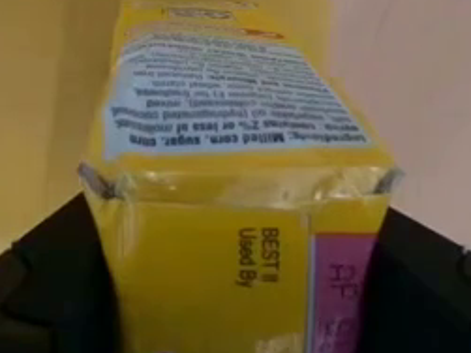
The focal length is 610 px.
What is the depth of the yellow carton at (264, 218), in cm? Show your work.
Real size ≈ 3.5 cm
Endpoints: (96, 218), (381, 218)
Apparent size = 381 - 96 = 285 px
Distance = focal length · real size / apparent size = 610 · 3.5 / 285 = 7.5 cm
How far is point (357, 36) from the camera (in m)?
0.225
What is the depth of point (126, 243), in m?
0.074
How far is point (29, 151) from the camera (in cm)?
23.0
